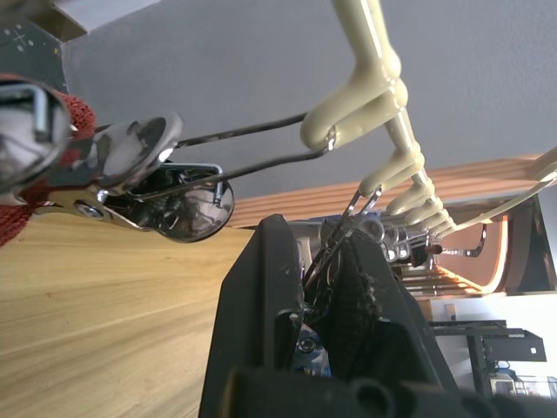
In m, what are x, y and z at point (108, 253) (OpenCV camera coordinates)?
(-0.160, 0.045, 0.331)

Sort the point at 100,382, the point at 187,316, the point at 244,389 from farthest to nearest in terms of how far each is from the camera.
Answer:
the point at 187,316 → the point at 100,382 → the point at 244,389

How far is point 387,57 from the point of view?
10.8cm

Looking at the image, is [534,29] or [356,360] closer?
[356,360]

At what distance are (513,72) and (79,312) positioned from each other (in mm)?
584

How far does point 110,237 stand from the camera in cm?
33.8

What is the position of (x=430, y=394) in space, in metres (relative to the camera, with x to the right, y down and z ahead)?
(0.022, 0.026, 0.047)

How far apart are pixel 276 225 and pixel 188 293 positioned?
361 mm

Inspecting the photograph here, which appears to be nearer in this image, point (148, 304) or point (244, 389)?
point (244, 389)

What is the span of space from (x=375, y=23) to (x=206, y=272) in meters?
0.399

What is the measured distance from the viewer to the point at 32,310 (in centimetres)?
25.8

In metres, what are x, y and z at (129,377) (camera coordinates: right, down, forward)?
(-0.133, 0.157, 0.313)

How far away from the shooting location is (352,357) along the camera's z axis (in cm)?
6.6

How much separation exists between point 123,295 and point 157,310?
0.152 ft

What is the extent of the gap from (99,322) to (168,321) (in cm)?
8.5

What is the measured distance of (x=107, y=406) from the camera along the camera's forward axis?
0.943ft

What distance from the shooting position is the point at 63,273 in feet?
0.938

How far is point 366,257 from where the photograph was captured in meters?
0.073

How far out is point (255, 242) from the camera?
0.079 meters

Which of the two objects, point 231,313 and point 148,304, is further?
point 148,304

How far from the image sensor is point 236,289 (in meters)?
0.068

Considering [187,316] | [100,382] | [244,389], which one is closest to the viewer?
[244,389]

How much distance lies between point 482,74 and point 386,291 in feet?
1.741
